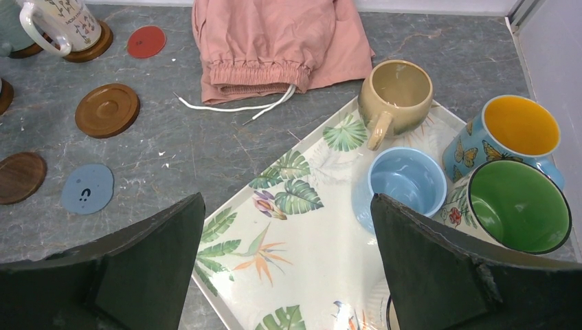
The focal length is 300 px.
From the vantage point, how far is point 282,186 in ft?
1.447

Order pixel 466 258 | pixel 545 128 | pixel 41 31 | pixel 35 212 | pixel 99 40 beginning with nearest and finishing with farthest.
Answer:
pixel 466 258
pixel 545 128
pixel 35 212
pixel 41 31
pixel 99 40

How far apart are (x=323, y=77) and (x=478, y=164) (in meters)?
0.275

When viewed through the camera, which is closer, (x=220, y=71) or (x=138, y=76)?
(x=220, y=71)

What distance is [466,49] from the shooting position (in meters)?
0.542

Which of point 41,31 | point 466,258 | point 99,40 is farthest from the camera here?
point 99,40

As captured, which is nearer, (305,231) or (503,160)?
(503,160)

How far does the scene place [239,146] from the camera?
480 millimetres

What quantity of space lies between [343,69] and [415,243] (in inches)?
18.04

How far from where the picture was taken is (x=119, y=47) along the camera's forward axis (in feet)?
1.934

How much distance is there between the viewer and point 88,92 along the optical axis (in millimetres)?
545

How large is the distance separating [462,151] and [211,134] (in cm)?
37.2

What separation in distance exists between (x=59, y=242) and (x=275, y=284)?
12.77 inches

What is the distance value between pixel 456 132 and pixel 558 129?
14.1cm

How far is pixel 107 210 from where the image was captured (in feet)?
1.460

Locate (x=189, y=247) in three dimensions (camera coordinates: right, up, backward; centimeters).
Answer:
(-4.4, -3.6, -12.7)

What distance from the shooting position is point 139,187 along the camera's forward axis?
459 millimetres

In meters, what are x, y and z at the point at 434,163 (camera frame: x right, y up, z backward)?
(0.168, 0.001, -0.348)

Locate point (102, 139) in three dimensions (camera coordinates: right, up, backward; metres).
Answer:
(-0.320, 0.044, -0.500)

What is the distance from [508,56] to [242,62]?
18.61 inches

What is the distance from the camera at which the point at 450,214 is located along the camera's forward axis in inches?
13.29

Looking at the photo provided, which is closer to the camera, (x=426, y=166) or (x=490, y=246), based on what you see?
(x=490, y=246)

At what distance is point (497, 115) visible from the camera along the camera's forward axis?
0.369m
